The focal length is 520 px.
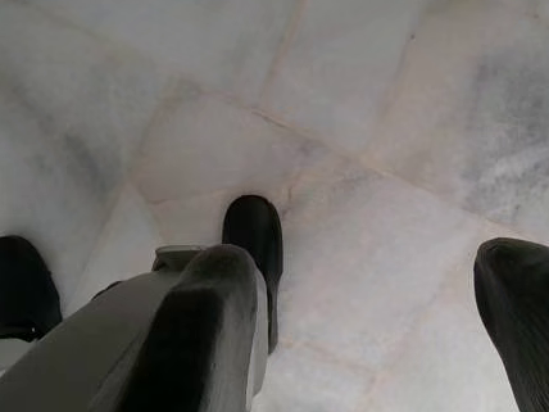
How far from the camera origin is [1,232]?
67.4 centimetres

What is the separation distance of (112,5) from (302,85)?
0.841ft

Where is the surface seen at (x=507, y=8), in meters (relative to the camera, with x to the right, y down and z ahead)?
(0.287, -0.244, 0.626)

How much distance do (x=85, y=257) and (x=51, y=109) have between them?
18.9cm

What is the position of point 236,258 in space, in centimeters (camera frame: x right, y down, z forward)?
(-0.7, 1.0, 9.4)

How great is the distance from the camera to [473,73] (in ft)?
2.057

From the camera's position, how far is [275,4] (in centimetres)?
64.8

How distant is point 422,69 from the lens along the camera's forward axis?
2.073 ft

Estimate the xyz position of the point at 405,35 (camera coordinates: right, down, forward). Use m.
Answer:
(0.162, -0.210, 0.634)

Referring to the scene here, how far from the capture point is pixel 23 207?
26.47 inches

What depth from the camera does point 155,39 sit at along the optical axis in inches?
26.02

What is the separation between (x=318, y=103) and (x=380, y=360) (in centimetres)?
32.6

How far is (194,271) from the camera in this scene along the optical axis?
0.088m

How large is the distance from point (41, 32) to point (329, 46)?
1.177ft

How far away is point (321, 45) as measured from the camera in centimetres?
64.2

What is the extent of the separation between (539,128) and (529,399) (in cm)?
62.5

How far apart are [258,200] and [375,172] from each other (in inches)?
5.79

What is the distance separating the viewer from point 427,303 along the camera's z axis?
0.624m
